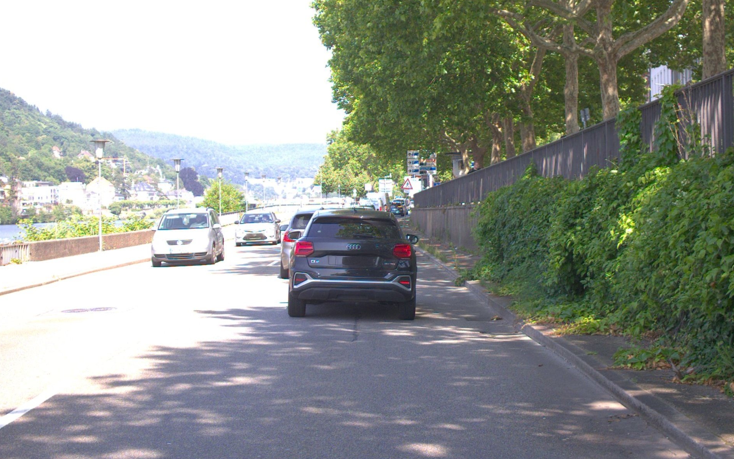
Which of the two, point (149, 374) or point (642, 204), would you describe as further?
point (642, 204)

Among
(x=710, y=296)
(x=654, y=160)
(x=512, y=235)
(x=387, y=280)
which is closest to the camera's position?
(x=710, y=296)

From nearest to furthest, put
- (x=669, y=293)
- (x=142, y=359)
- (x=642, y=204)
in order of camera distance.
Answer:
(x=669, y=293) → (x=142, y=359) → (x=642, y=204)

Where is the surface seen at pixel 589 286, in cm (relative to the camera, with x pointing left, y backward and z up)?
(-287, -1715, -73)

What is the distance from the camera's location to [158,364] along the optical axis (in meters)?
12.9

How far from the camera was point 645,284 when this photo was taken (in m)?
12.9

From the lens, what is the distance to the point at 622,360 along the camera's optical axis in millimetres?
12105

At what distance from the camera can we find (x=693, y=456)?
26.9 feet

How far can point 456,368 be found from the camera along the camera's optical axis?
42.2 ft

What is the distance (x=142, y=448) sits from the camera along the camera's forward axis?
850 centimetres

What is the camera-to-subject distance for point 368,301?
17.8 metres

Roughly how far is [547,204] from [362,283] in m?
4.87

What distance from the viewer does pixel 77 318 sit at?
19.1 metres

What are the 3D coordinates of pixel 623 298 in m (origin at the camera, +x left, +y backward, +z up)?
(-2.75, -14.25, -0.74)

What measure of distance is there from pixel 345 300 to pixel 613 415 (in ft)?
26.4

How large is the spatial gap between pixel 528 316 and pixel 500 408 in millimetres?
7394

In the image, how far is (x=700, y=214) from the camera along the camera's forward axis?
11193mm

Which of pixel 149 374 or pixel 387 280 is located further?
pixel 387 280

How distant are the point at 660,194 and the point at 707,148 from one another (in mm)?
678

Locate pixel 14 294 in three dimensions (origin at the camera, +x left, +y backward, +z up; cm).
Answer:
(684, -2567, -125)

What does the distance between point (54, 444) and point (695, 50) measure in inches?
1556

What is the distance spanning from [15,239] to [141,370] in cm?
3049

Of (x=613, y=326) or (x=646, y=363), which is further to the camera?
(x=613, y=326)
